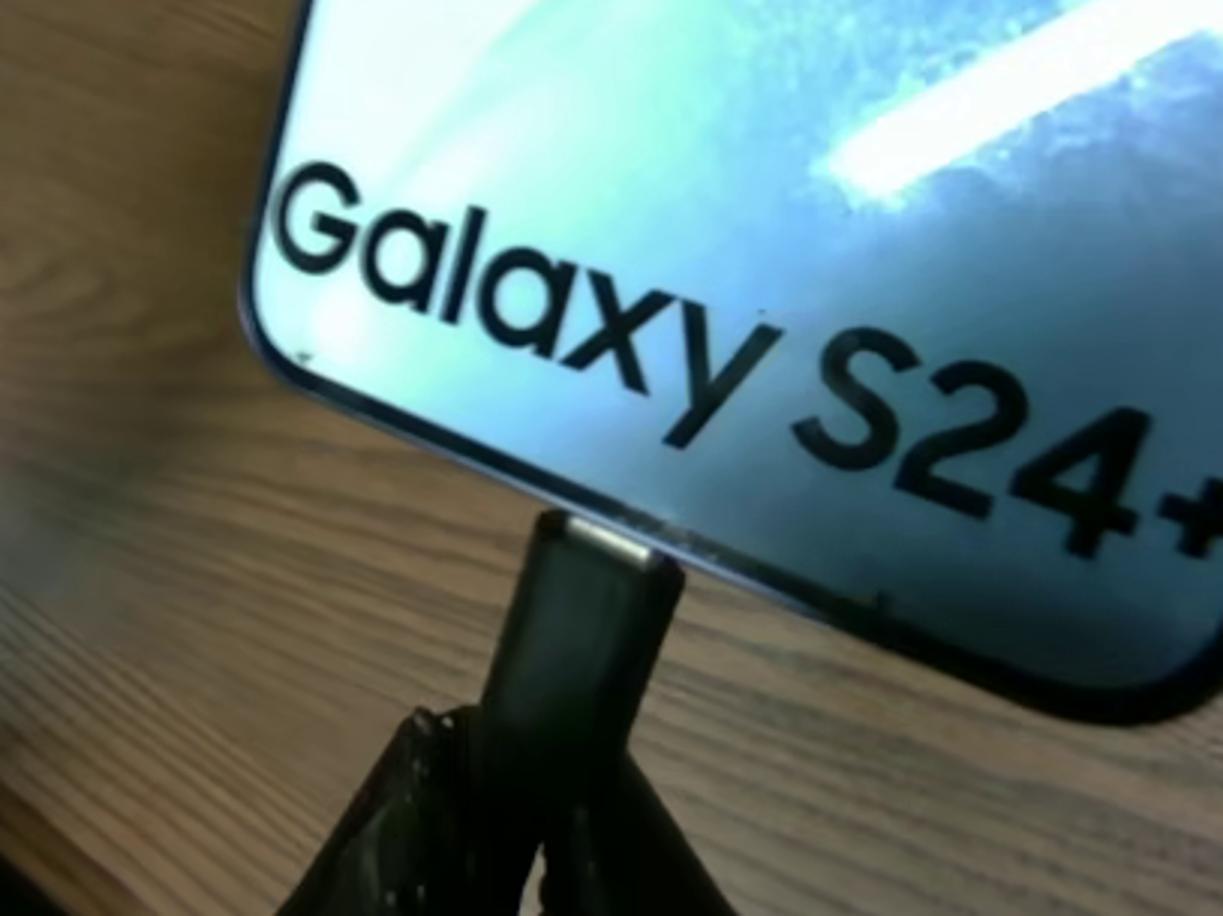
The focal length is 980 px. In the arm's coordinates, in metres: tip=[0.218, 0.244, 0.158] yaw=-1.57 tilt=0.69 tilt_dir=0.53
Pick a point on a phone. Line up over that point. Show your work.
Phone: at (872, 217)
Where the gripper would land: (788, 649)
Error right in the picture ~ 0.035 m
Error up in the picture ~ 0.041 m
Picture right, in the arm's axes = (cos(yaw), sin(yaw)) = (cos(-1.57), sin(-1.57)) = (0.001, -1.000)
Picture up, in the arm's axes = (-sin(yaw), cos(yaw)) = (1.000, 0.001)
Move = error right * picture right + error up * picture up = 0.035 * (0.001, -1.000) + 0.041 * (1.000, 0.001) = (0.041, -0.035) m
Target = tip + move = (0.218, 0.244) + (0.041, -0.035) = (0.259, 0.209) m
Distance to move = sqrt(0.041**2 + (-0.035)**2) = 0.054 m
Lined up already (within 0.02 m)? 0.054 >= 0.02, so no
